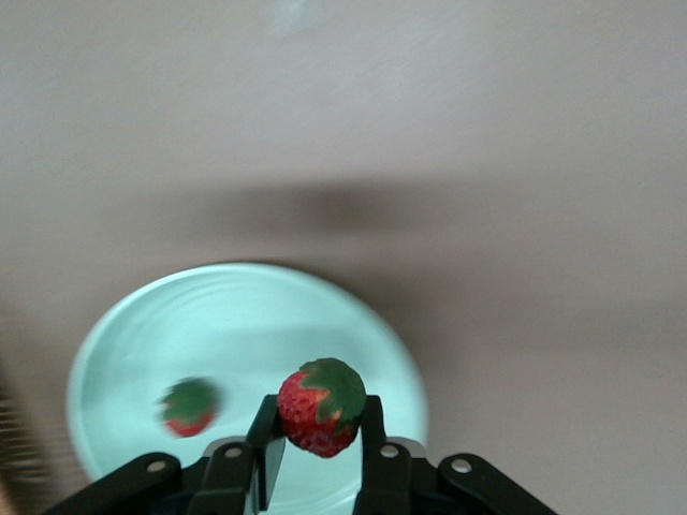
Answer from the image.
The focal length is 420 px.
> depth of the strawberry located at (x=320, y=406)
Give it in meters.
0.137 m
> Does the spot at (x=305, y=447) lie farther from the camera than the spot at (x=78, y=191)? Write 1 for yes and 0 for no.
0
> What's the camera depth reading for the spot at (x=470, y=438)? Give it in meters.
0.267 m
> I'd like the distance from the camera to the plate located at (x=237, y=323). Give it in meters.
0.238 m
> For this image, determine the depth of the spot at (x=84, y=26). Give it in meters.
0.198 m
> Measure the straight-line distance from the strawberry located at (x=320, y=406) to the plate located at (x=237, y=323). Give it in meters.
0.115 m
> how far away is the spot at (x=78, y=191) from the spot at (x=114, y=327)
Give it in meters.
0.075 m
